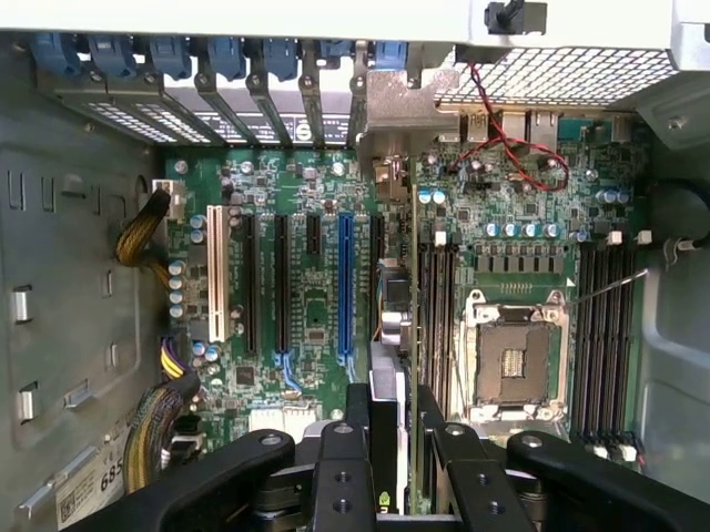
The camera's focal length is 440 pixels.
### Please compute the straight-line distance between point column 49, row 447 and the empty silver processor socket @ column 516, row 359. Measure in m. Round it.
approx. 0.26 m

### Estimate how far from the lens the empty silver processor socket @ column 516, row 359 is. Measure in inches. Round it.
approx. 12 in

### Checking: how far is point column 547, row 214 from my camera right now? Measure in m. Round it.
approx. 0.29 m

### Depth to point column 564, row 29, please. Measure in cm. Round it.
approx. 13 cm

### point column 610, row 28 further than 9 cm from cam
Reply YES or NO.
YES

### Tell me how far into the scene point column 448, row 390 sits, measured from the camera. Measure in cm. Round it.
approx. 30 cm

